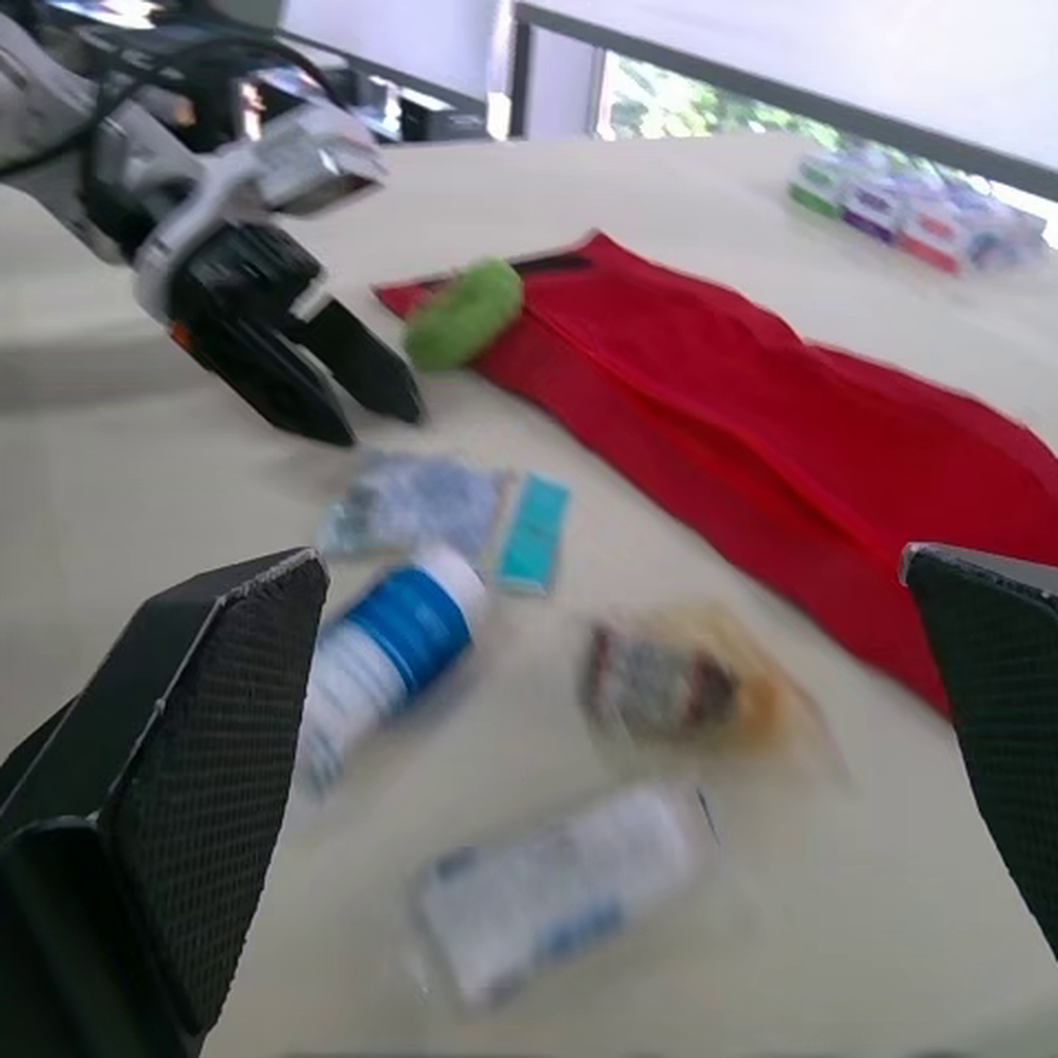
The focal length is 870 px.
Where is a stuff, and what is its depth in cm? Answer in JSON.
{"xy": [508, 909], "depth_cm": 20.6}
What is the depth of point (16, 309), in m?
0.454
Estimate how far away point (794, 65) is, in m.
0.971
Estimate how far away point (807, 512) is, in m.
0.347
